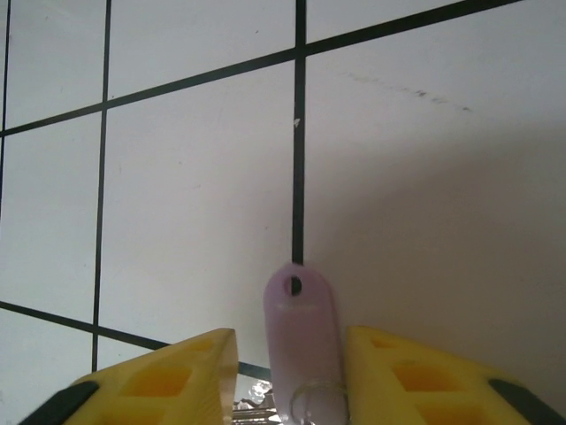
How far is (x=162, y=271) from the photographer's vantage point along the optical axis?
0.13m

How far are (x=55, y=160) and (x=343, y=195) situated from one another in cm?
15.5

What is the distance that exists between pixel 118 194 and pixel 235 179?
0.06m

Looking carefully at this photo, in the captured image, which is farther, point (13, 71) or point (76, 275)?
point (13, 71)

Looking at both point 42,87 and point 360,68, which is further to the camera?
point 42,87

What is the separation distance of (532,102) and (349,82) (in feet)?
0.15

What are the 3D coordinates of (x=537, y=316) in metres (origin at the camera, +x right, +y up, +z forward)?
(0.055, -0.022, 0.075)

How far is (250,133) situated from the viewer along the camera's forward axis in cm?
11.6

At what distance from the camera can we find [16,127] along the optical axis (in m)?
0.20

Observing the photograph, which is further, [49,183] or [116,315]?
[49,183]

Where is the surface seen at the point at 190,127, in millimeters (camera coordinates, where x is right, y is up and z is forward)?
(-34, 33, 129)

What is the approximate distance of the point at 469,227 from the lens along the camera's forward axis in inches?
3.25

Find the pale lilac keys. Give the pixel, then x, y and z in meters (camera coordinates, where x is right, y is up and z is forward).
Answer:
(299, 314), at (0.005, -0.028, 0.101)

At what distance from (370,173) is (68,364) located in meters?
0.16

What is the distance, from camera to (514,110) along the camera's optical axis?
0.08m

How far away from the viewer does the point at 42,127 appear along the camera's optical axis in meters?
0.18

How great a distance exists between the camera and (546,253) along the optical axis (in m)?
0.07

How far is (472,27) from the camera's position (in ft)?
0.28
